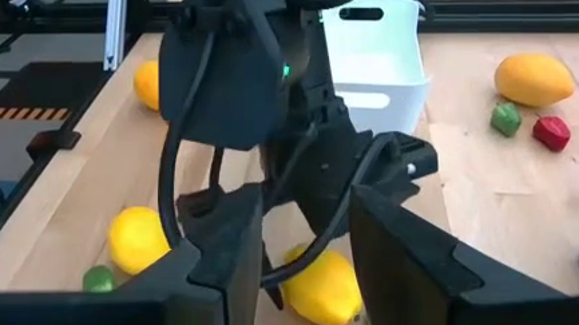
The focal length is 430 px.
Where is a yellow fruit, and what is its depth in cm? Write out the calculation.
Location: (534, 79)
Endpoints: (534, 54), (534, 106)
Apparent size = 106 - 54 = 52 px
Actual size ≈ 5.8 cm
Distance = focal length × actual size / apparent size = 430 × 5.8 / 52 = 48.0 cm
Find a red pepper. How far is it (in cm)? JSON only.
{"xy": [551, 131], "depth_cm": 43.5}
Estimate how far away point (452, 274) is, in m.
0.063
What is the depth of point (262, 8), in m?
0.194
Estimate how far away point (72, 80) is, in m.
2.204
